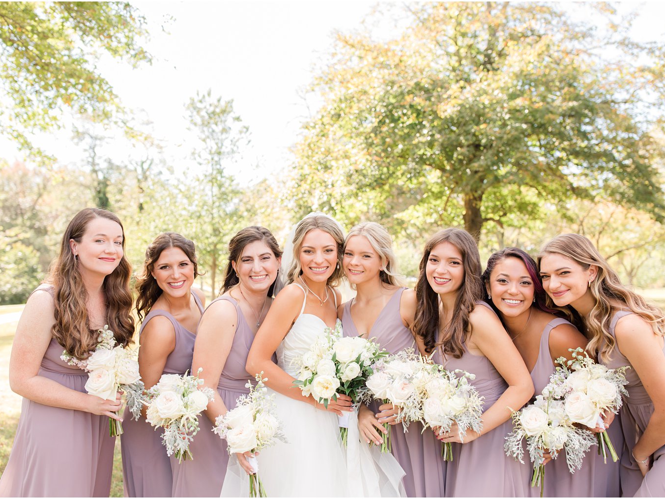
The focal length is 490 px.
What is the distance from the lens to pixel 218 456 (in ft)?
14.2

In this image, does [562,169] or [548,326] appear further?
[562,169]

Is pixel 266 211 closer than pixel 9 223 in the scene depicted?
Yes

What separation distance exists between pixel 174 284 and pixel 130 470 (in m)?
1.78

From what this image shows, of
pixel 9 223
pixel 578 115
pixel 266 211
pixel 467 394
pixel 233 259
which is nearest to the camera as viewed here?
pixel 467 394

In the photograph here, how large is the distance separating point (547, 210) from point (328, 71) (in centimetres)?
1209

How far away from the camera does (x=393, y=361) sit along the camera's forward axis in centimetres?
397

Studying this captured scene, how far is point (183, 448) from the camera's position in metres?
3.74

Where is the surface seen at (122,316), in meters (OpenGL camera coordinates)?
(-1.86, -0.59, -4.30)

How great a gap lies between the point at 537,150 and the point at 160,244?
46.2 ft

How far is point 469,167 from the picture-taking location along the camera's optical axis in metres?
15.1

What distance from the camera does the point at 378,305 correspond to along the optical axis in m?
4.65

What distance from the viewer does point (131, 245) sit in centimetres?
1836

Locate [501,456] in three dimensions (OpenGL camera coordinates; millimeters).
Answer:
(1368, -1680, -4017)

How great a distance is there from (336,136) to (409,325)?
47.5 ft

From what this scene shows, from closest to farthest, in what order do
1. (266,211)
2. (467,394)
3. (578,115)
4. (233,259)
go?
(467,394), (233,259), (578,115), (266,211)

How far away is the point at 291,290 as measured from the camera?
428 centimetres

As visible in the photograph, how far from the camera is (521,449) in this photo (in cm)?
387

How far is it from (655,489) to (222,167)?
16.4 metres

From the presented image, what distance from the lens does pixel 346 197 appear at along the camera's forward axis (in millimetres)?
16498

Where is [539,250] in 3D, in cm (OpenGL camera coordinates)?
(186, -1, -447)

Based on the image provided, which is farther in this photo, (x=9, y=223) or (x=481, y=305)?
(x=9, y=223)

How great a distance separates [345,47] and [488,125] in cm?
741
